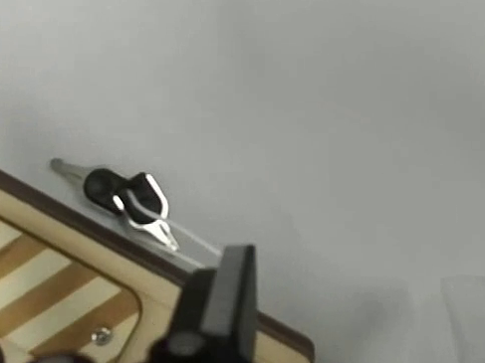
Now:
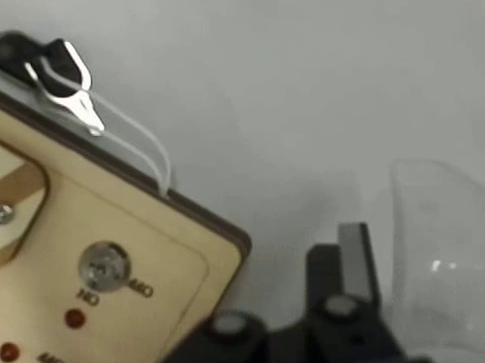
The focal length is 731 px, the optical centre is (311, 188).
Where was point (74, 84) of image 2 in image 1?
[155, 213]
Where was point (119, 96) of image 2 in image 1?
[193, 220]
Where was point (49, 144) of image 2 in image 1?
[140, 272]
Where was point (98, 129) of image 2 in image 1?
[172, 250]
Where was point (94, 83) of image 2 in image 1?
[170, 210]
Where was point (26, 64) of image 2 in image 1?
[114, 196]
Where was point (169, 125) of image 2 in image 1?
[238, 245]
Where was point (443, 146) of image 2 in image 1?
[484, 257]
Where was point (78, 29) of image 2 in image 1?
[156, 161]
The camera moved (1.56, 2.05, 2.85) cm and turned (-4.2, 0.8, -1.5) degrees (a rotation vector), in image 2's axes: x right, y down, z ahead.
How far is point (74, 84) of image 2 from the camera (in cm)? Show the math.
In image 1: (155, 213)
Lens distortion: small
Corrected for the turn = (155, 213) rotated by (4.2, -0.8, 1.5) degrees = (144, 155)
Shift in y = 155 − 84 = 71 px
Pixels from centre = 155 − 188 = -33 px
Depth = (focal length × move down − pixels from centre × move ahead) / shift = (731 × 2.05 − (-33) × 2.85) / 71 = (1498.55 − (-94.05)) / 71 = 1592.6 / 71 = 22.4 cm
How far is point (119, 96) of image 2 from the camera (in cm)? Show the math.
In image 1: (193, 220)
Lens distortion: small
Corrected for the turn = (193, 220) rotated by (4.2, -0.8, 1.5) degrees = (182, 163)
Shift in y = 163 − 96 = 67 px
Pixels from centre = 163 − 188 = -25 px
Depth = (focal length × move down − pixels from centre × move ahead) / shift = (731 × 2.05 − (-25) × 2.85) / 67 = (1498.55 − (-71.25)) / 67 = 1569.8 / 67 = 23.4 cm
